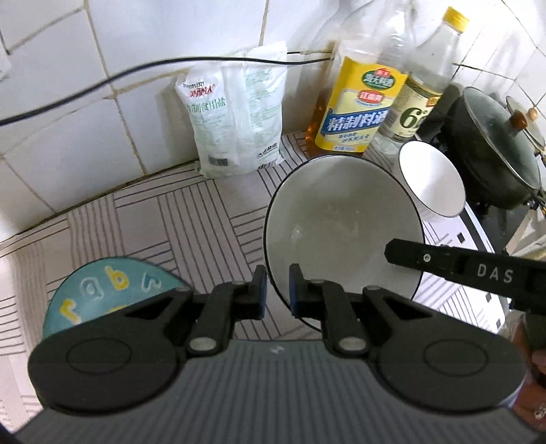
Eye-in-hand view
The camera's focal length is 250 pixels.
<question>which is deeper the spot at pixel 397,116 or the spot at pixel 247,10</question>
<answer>The spot at pixel 397,116</answer>
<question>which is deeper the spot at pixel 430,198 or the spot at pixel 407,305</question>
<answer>The spot at pixel 430,198</answer>
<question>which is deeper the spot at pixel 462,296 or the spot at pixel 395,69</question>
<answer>The spot at pixel 462,296</answer>
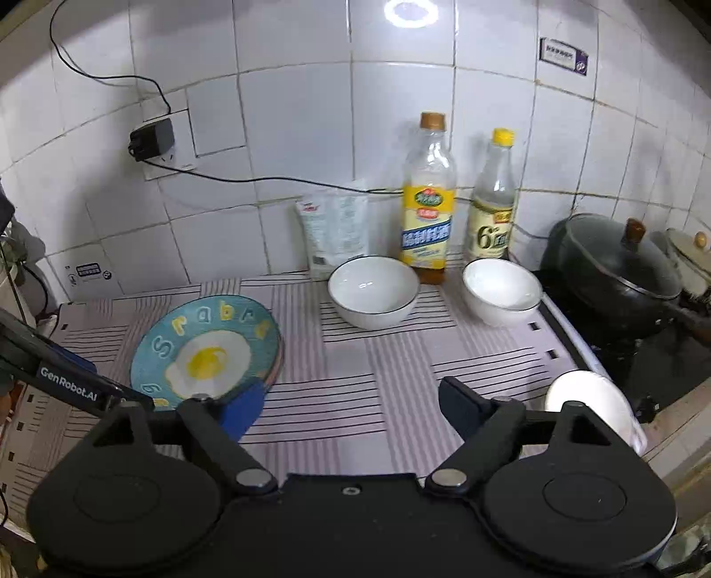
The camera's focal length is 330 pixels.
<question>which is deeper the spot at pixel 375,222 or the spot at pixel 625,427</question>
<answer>The spot at pixel 375,222</answer>
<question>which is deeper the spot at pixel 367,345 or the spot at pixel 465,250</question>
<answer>The spot at pixel 465,250</answer>
